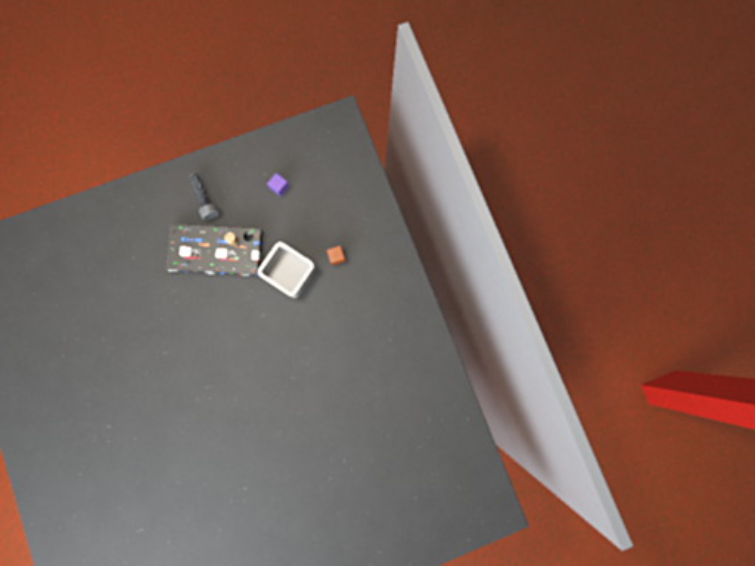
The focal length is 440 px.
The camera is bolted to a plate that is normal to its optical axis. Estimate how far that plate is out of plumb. 83 deg
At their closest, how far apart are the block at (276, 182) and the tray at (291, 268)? 4 inches
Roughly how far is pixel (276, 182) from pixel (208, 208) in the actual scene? 6 inches
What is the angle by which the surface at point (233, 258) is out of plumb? 90 deg
